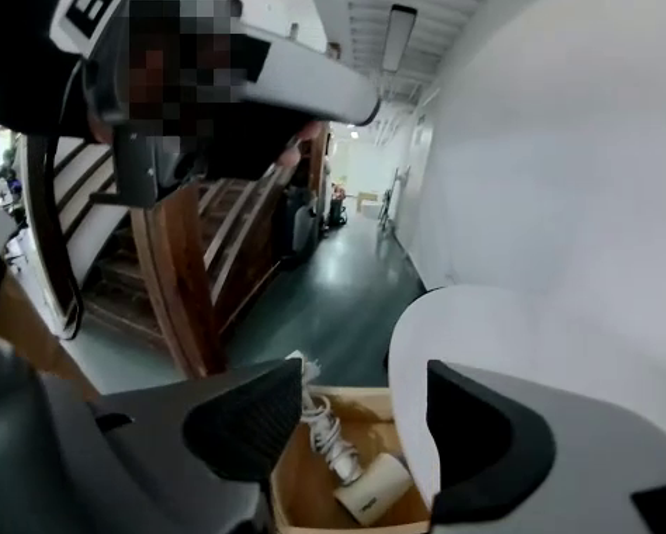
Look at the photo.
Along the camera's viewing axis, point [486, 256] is 1.02 m out.
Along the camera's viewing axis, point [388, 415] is 0.35 m out.
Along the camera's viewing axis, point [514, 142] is 0.76 m out.
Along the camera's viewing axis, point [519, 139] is 0.72 m out.
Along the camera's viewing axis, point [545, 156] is 0.56 m out.
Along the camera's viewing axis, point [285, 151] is 0.16 m out.
